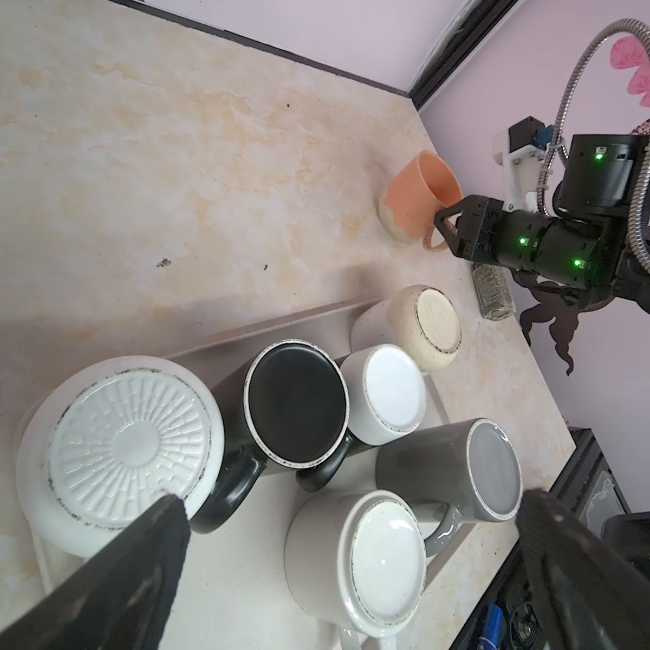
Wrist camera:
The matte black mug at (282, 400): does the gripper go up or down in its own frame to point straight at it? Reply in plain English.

To aim directly at the matte black mug at (282, 400), the end effector must shift, in its own frame, down.

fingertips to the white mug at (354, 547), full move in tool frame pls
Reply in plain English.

Relative to the jaws and in their own frame, the white mug at (354, 547) is 0.4 centimeters to the right, 15.4 centimeters down and 8.9 centimeters forward.

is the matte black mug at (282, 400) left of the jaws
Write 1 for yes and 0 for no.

1

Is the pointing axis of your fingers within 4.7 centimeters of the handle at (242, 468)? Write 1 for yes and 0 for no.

0

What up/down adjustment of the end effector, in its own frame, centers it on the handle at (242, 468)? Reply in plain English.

The up/down offset of the handle at (242, 468) from the tool axis, in the end effector's frame, is 8.9 centimeters down.

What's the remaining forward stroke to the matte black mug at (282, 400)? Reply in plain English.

In the gripper's forward direction, the gap from the tips to the matte black mug at (282, 400) measures 12.5 centimeters.

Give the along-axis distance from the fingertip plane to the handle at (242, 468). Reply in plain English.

In the gripper's forward direction, the gap from the tips to the handle at (242, 468) measures 9.4 centimeters.

